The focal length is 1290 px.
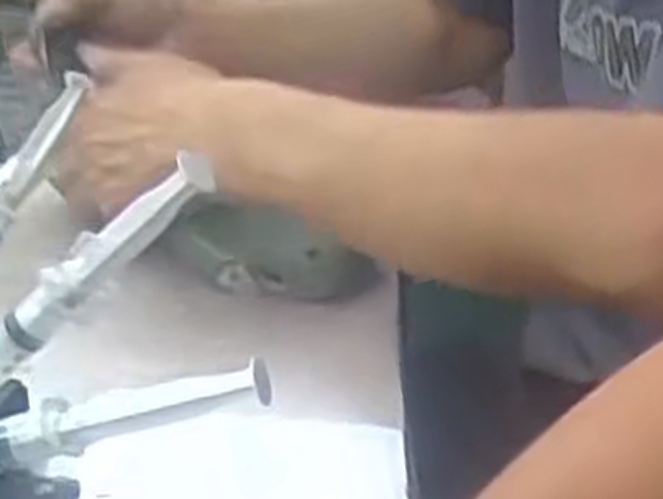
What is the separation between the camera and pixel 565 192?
1.737 feet

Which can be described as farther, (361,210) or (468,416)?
(468,416)

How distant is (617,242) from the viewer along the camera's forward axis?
1.774ft

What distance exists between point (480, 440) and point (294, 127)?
0.412 metres

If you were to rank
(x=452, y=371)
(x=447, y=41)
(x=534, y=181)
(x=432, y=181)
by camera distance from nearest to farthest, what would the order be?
(x=534, y=181) < (x=432, y=181) < (x=452, y=371) < (x=447, y=41)

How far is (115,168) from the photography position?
71.3 cm

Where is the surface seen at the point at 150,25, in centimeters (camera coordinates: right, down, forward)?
(-11.8, -14.7, 86.8)

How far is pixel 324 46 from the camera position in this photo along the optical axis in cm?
97.8

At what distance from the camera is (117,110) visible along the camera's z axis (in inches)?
27.74

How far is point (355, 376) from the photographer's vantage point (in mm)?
617

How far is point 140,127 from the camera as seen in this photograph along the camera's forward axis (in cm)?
69.3

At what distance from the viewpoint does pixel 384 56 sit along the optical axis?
1010mm

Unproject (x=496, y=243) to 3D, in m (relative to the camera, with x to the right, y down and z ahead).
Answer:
(0.071, -0.003, 0.552)

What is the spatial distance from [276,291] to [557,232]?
20.5 cm

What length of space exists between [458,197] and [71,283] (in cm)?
21.1

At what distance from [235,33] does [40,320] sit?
0.492 m

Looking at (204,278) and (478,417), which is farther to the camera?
(478,417)

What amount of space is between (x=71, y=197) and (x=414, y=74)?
13.77 inches

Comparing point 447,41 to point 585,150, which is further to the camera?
point 447,41

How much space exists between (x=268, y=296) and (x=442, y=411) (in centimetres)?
28.4

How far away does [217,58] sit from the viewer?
36.22 inches

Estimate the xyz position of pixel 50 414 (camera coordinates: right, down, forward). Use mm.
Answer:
(-91, 54, 425)

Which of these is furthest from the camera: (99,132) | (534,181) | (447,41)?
(447,41)
